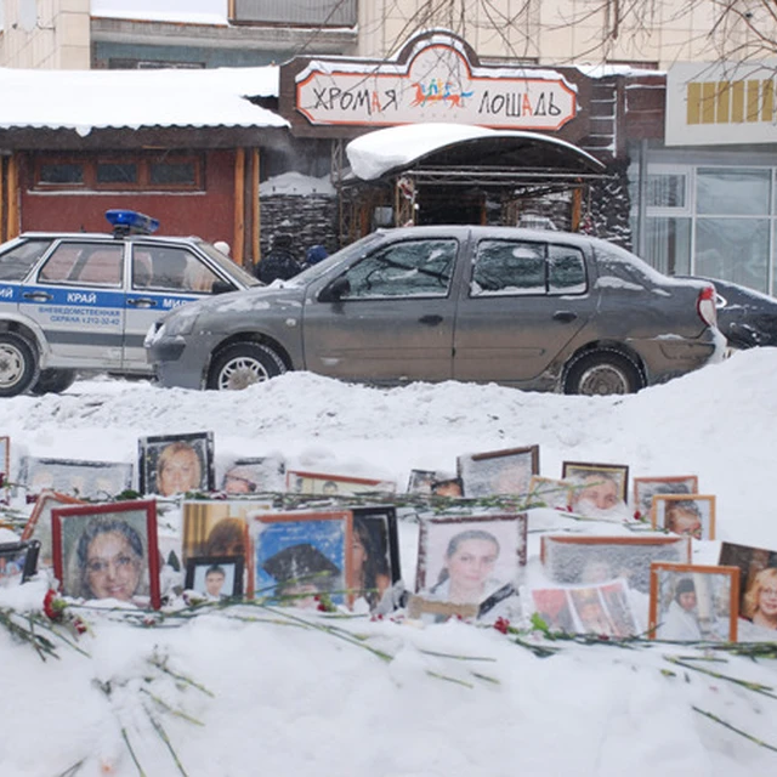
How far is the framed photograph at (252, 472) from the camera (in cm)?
444.1
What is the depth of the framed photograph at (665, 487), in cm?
457.8
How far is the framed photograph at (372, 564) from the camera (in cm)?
325.4
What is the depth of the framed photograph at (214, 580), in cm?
313.7
